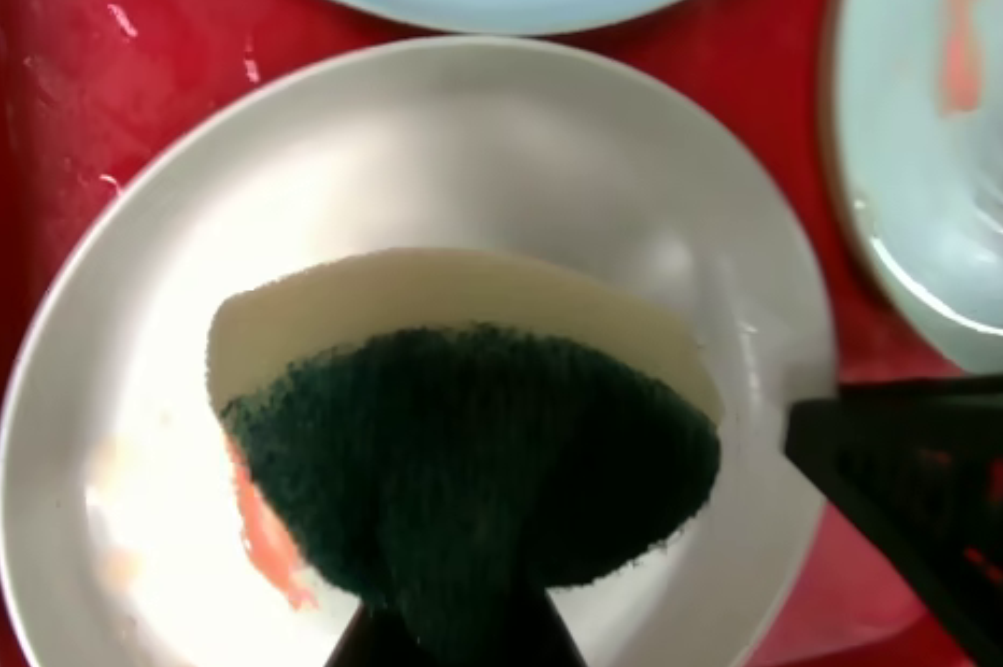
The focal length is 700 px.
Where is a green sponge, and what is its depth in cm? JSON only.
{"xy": [476, 463], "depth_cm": 6.8}
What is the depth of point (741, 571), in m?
0.183
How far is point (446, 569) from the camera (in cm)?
7.0
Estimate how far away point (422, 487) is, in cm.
6.8
